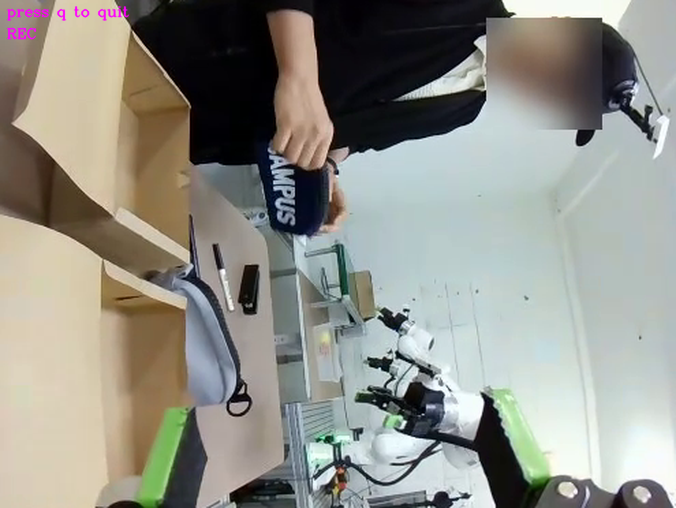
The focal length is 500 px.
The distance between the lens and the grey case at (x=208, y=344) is 0.67 metres.
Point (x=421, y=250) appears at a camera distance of 3.49 metres.
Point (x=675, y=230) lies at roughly 1.99 metres from the camera.
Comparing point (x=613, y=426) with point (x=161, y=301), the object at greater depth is point (x=613, y=426).
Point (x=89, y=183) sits 0.39 metres from the camera.
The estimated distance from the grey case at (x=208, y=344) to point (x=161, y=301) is 0.16 metres.
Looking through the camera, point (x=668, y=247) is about 2.05 metres away.
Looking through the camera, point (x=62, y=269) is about 0.35 metres away.
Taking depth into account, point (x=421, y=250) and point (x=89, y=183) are 3.20 metres apart.
